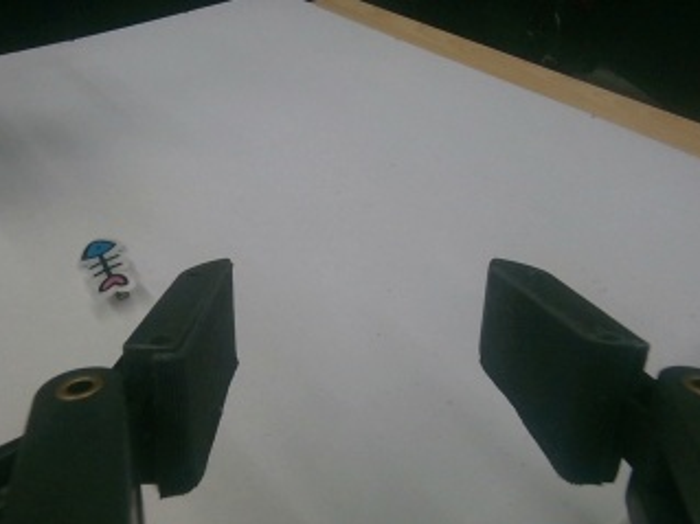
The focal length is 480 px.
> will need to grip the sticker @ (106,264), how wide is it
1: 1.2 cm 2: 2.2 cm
2
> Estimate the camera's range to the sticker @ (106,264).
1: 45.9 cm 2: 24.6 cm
2
